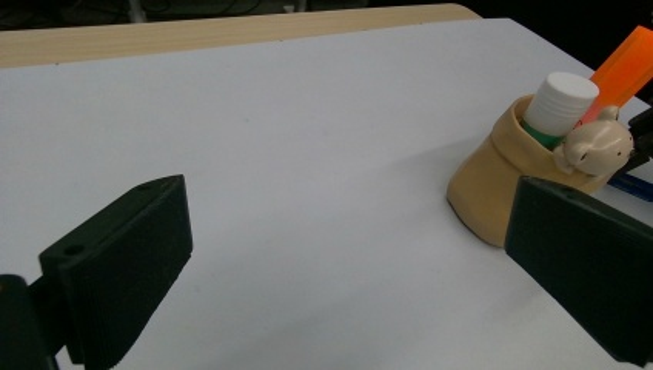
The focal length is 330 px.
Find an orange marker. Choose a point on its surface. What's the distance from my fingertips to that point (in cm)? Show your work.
Where the fingertips would meet: pixel (356, 204), depth: about 11.2 cm
Orange marker: pixel (624, 65), depth: about 18.7 cm
Forward = object depth - fingertip depth = 18.7 - 11.2 = 7.5 cm
Right of the fingertips: about 15.8 cm
Down from the fingertips: about -7.4 cm
Straight-line distance = sqrt(forward^2 + right^2 + down^2) = sqrt(7.5^2 + 15.8^2 + (-7.4)^2) = 19.0 cm
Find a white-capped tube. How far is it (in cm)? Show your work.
Location: (564, 100)
Edges: (537, 91), (578, 121)
Size in the image = sqrt((578 - 537)^2 + (121 - 91)^2) = 51 px
True size: about 2.6 cm
Depth = focal length * true size / size in the image = 330 * 2.6 / 51 = 16.8 cm
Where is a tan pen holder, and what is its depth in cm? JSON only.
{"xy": [499, 191], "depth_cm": 20.5}
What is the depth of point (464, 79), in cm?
37.0
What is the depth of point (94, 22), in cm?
135.5
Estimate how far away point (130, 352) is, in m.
0.151
